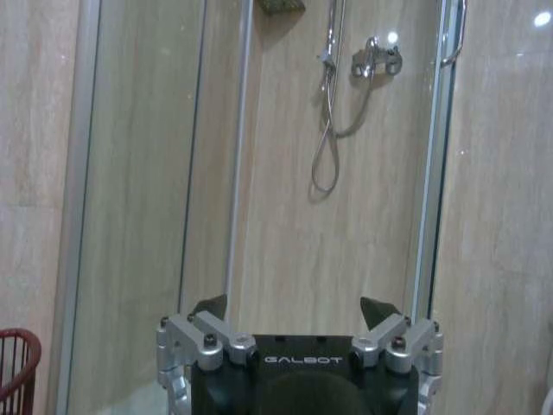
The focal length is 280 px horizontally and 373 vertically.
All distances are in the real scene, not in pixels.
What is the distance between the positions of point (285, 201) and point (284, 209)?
27 millimetres

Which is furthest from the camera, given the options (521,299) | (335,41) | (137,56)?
(335,41)

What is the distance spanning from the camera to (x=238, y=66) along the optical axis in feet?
4.034

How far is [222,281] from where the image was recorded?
4.050 feet

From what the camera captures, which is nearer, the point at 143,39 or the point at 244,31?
the point at 143,39

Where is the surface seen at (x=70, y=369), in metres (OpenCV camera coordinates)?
(-0.511, 0.289, 0.670)

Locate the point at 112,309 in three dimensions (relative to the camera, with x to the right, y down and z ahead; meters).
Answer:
(-0.471, 0.206, 0.772)

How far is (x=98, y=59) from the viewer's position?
2.182ft

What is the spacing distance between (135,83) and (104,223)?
302mm

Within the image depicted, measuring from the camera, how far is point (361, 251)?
1138 millimetres

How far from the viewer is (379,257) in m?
1.109

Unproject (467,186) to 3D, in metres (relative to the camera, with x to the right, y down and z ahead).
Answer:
(0.682, -0.067, 1.011)

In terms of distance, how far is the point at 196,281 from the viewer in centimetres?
109.2

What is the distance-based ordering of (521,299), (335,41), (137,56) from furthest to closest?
(335,41) > (521,299) > (137,56)

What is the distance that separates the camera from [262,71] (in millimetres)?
1367

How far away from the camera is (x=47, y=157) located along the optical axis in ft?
2.047

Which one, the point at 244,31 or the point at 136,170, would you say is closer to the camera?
the point at 136,170

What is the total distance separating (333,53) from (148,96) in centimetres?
79.3

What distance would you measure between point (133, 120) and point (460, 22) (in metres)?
0.899

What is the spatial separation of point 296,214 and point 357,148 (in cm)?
33.8

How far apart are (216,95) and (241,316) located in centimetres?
76.7

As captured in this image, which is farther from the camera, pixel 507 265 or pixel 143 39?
pixel 507 265

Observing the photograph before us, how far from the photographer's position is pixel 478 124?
101.0 centimetres
